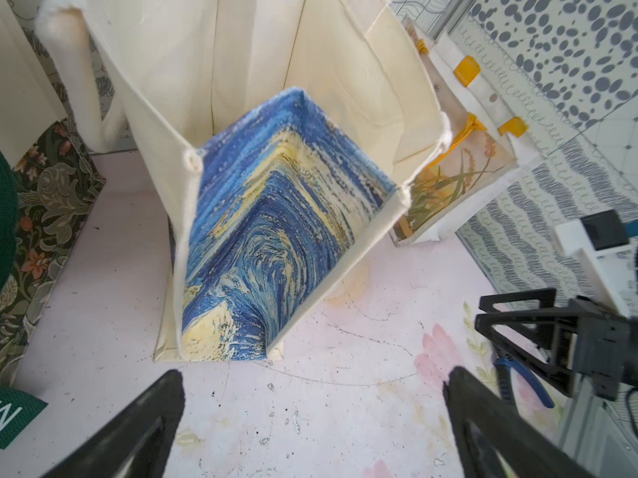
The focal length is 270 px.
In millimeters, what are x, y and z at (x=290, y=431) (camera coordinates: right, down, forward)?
(-34, 211, 321)

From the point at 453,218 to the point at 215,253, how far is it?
0.46 meters

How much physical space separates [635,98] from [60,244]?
82.4 cm

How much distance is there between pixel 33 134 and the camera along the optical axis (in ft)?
0.80

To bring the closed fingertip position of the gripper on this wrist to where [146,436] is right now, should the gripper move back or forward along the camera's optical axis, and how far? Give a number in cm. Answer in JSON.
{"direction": "back", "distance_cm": 2.0}

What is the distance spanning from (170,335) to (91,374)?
2.90 inches

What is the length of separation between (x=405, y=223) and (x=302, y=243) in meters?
0.40

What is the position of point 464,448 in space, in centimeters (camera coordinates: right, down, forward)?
(4.6, 6.2, 8.7)

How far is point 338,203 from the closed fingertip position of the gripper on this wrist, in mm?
81

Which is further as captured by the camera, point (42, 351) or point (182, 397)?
point (42, 351)

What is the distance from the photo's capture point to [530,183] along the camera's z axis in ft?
1.85

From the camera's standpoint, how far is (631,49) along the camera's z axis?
0.41 m

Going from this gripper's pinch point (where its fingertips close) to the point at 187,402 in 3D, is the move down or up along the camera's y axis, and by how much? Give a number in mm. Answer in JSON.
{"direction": "down", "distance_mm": 116}

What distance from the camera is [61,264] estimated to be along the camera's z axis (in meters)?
0.29

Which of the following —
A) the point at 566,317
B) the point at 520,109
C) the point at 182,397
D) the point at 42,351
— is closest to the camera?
the point at 182,397

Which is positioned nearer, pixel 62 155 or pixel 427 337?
pixel 62 155

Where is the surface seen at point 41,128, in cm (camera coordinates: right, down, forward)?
(-26.4, -9.9, 24.9)

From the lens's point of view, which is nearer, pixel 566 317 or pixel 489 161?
pixel 566 317

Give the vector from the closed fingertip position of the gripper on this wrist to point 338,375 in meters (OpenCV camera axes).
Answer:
(0.027, 0.126, 0.276)

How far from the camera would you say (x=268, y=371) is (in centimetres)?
33.8

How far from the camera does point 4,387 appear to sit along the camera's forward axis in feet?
0.71

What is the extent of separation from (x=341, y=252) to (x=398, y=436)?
34.0 cm

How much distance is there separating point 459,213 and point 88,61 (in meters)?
0.52

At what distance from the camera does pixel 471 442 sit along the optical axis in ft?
0.28

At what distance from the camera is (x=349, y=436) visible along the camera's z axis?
1.135ft

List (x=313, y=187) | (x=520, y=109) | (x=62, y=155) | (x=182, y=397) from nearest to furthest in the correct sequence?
(x=182, y=397), (x=313, y=187), (x=62, y=155), (x=520, y=109)

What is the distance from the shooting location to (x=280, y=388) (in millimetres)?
336
